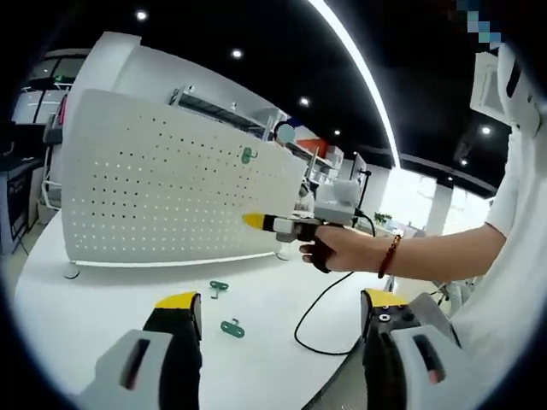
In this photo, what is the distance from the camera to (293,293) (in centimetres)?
44.9

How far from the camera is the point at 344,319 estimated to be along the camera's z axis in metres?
0.366

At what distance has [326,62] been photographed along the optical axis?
1.980 metres

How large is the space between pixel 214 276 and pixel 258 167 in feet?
1.047

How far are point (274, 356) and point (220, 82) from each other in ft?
11.171

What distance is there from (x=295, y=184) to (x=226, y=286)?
0.417 m

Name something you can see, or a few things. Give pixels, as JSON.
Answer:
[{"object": "tabletop", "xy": [111, 290]}]

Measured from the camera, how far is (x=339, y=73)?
2132 millimetres

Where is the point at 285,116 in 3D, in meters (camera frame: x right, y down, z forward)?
(0.146, -1.744, 3.097)

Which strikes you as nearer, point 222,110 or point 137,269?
point 137,269

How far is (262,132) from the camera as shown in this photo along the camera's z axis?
10.259 feet

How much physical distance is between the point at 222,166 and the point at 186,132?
0.125 meters

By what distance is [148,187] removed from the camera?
0.998 ft

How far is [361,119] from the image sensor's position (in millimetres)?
3408

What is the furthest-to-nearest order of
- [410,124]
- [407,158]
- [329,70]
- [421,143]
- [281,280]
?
[407,158]
[421,143]
[410,124]
[329,70]
[281,280]

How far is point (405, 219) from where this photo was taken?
4.456 m

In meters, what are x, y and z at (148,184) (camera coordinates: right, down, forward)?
(-0.269, -0.050, 0.302)
